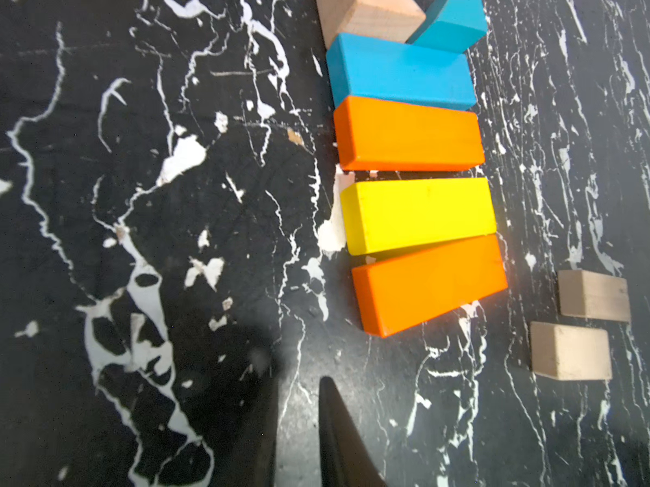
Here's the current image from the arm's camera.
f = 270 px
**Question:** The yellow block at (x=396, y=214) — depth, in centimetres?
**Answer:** In camera coordinates, the yellow block at (x=396, y=214) has a depth of 12.2 centimetres.

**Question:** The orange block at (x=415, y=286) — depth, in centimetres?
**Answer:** In camera coordinates, the orange block at (x=415, y=286) has a depth of 12.3 centimetres.

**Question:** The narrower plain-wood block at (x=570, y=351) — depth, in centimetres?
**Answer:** In camera coordinates, the narrower plain-wood block at (x=570, y=351) has a depth of 16.2 centimetres.

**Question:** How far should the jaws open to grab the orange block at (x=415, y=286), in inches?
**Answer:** Measured across, the orange block at (x=415, y=286) comes to 1.2 inches.

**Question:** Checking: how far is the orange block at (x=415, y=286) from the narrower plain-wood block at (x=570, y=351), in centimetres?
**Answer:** As the crow flies, the orange block at (x=415, y=286) to the narrower plain-wood block at (x=570, y=351) is 12.3 centimetres.

